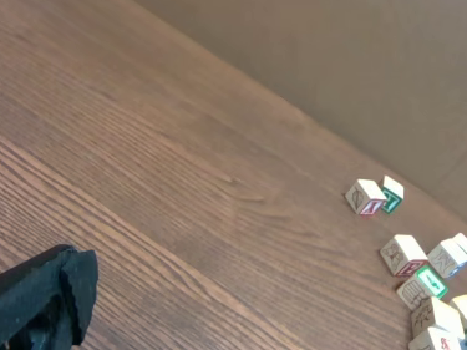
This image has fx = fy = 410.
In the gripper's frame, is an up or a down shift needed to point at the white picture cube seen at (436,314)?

down

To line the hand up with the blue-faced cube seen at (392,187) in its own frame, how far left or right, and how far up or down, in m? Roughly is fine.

right by 0.14m, down by 0.22m

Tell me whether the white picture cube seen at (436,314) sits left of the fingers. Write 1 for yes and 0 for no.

0

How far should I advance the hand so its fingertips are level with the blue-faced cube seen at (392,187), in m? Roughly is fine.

approx. 0.35m

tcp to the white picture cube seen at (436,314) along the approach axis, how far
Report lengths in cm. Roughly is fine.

approx. 17cm

